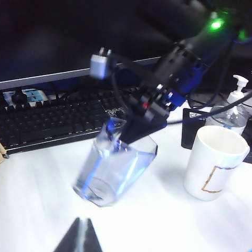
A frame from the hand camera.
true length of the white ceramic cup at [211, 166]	5.5 in.
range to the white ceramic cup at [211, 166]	15.7 in.
